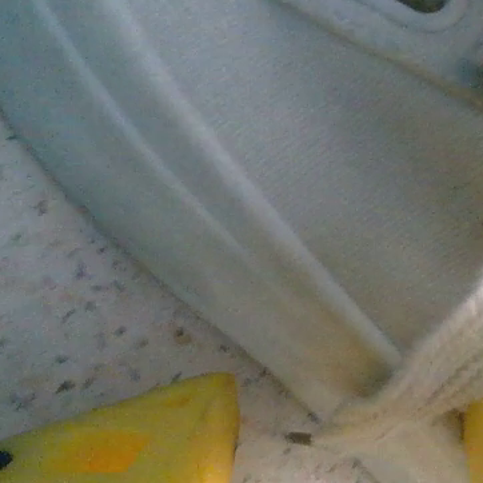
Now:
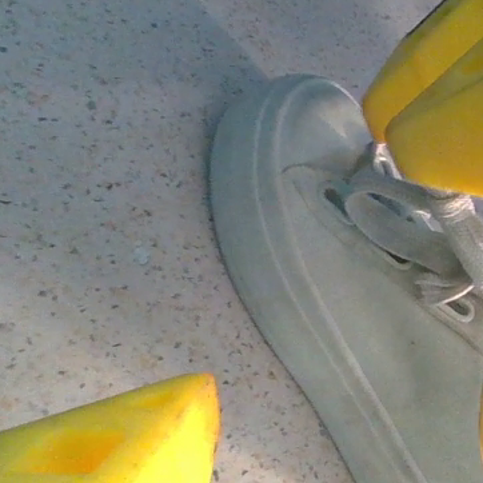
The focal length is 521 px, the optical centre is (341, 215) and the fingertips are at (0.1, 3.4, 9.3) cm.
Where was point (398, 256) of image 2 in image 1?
out of view
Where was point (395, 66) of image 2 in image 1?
out of view
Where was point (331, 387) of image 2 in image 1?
[308, 353]
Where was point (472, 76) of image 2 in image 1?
out of view
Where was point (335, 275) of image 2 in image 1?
[256, 88]
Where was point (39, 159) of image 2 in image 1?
out of view
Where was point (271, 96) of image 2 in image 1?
out of view
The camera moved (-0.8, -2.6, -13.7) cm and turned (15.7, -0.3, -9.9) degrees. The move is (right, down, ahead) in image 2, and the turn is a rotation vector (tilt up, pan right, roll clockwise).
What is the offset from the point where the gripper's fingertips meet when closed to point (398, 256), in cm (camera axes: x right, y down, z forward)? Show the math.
Same point in image 1: out of view, so can't triangulate
Estimated depth: about 22.4 cm
Right of the camera = (x - centre x) * depth / focal length = (398 - 341) * 22.4 / 521 = 2.5 cm
Down from the camera = (y - centre y) * depth / focal length = (256 - 215) * 22.4 / 521 = 1.8 cm
From the fingertips = (right, down, depth) - fingertips = (2.5, 1.8, 22.4) - (0.1, 3.4, 9.3) = (2.4, -1.6, 13.1) cm
Between the fingers? no
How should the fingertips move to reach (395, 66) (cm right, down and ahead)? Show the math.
Same point in image 1: out of view, so can't triangulate
Estimated depth: about 16.0 cm
Right of the camera = (x - centre x) * depth / focal length = (395 - 341) * 16.0 / 521 = 1.7 cm
Down from the camera = (y - centre y) * depth / focal length = (66 - 215) * 16.0 / 521 = -4.6 cm
From the fingertips = (right, down, depth) - fingertips = (1.7, -4.6, 16.0) - (0.1, 3.4, 9.3) = (1.6, -8.0, 6.7) cm
Between the fingers? no
